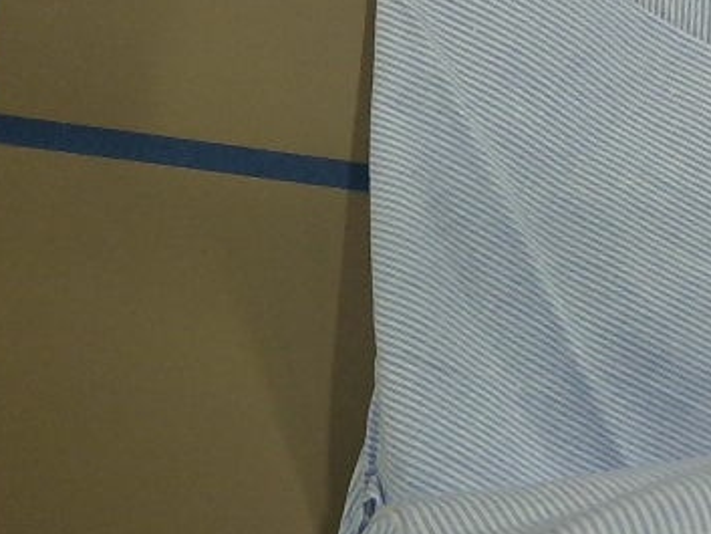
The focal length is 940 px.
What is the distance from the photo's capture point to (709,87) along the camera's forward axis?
336 millimetres

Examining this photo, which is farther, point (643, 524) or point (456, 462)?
point (456, 462)

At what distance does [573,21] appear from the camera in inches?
13.10

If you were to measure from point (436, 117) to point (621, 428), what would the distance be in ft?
0.43

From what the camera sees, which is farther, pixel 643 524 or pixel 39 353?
pixel 39 353

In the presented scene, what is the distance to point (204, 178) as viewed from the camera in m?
0.33

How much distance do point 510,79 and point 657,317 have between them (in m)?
0.10

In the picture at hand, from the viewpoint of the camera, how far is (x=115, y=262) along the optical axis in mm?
324

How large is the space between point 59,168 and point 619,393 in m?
0.21

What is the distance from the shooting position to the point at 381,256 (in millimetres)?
322

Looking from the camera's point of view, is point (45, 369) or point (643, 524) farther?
point (45, 369)

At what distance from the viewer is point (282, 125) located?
0.33m

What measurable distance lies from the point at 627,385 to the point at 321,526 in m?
0.12

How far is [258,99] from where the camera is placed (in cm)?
32.7

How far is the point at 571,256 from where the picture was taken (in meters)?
0.33

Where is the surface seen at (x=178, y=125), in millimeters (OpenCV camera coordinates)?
(-61, -49, 325)

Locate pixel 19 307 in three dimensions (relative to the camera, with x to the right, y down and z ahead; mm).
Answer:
(-111, 13, 322)

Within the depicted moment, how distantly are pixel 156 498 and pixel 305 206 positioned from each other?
11.0cm

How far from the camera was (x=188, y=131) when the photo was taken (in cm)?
32.5

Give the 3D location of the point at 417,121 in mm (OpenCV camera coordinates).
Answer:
(22, -52, 330)

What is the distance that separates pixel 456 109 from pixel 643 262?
87mm
